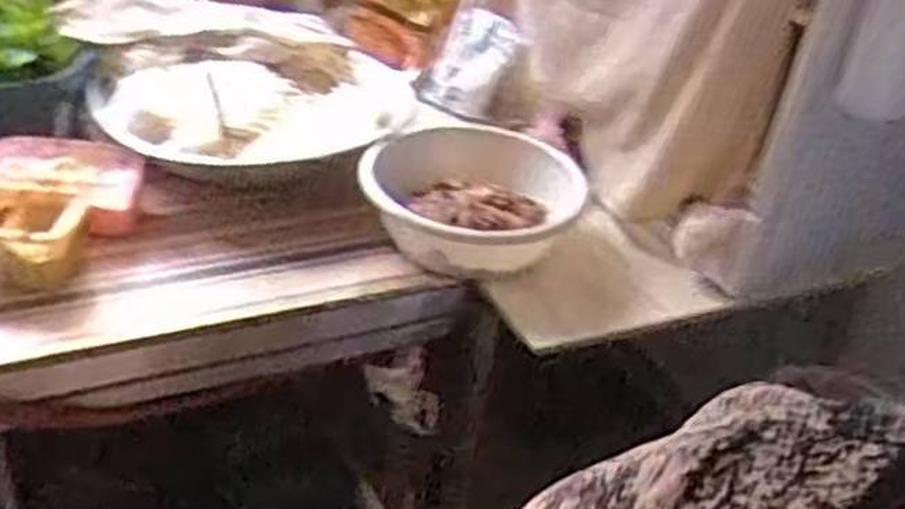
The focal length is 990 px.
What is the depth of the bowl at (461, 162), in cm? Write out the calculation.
Edges: (359, 185), (589, 185)
Actual size ≈ 26.7 cm
Size in the image = 589 − 359 = 230 px
Depth = focal length × actual size ÷ size in the image = 990 × 26.7 ÷ 230 = 114.9 cm
